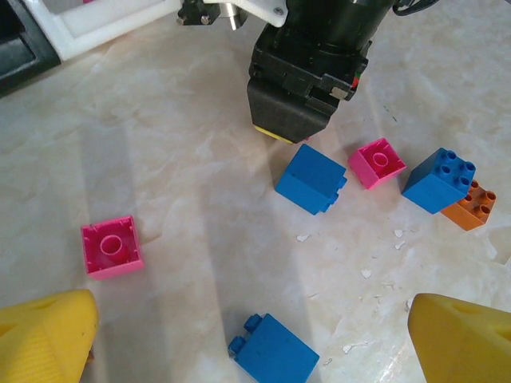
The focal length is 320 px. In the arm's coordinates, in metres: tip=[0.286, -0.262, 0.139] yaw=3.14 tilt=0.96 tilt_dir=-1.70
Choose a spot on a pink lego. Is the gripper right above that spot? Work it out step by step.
Pink lego: pixel (112, 254)
Where the gripper would land: (218, 336)
Offset right in the image ~ -0.069 m
Offset up in the image ~ 0.044 m
Image right, in the arm's axes = (cos(yaw), sin(yaw)) = (cos(3.14), sin(3.14)) = (-1.000, 0.002)
Image up, in the arm's axes = (-sin(yaw), cos(yaw)) = (-0.002, -1.000)
Move = offset right * image right + offset up * image up = -0.069 * (-1.000, 0.002) + 0.044 * (-0.002, -1.000) = (0.069, -0.044) m
Goal = tip + move = (0.286, -0.262) + (0.069, -0.044) = (0.355, -0.306) m
Distance to move = sqrt(0.069**2 + (-0.044)**2) = 0.082 m
Lined up (within 0.02 m)? 0.082 >= 0.02, so no
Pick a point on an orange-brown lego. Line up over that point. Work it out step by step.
Orange-brown lego: pixel (469, 213)
Where the gripper would land: (218, 336)
Offset right in the image ~ 0.194 m
Offset up in the image ~ 0.091 m
Image right, in the arm's axes = (cos(yaw), sin(yaw)) = (cos(3.14), sin(3.14)) = (-1.000, 0.002)
Image up, in the arm's axes = (-sin(yaw), cos(yaw)) = (-0.002, -1.000)
Move = offset right * image right + offset up * image up = 0.194 * (-1.000, 0.002) + 0.091 * (-0.002, -1.000) = (-0.194, -0.091) m
Goal = tip + move = (0.286, -0.262) + (-0.194, -0.091) = (0.092, -0.353) m
Distance to move = sqrt((-0.194)**2 + (-0.091)**2) = 0.214 m
Lined up before moving (within 0.02 m)? 0.214 >= 0.02, so no
